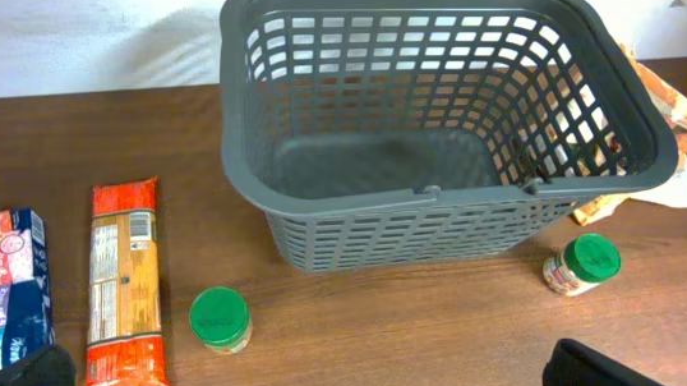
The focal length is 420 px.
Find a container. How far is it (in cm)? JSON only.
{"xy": [441, 114], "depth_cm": 66.5}
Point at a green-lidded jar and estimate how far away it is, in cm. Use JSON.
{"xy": [220, 312], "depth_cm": 47.9}
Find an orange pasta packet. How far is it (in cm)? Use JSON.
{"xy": [128, 322], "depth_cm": 51.6}
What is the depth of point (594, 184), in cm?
36.2
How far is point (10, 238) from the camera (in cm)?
52.4
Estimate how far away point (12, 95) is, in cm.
69.3
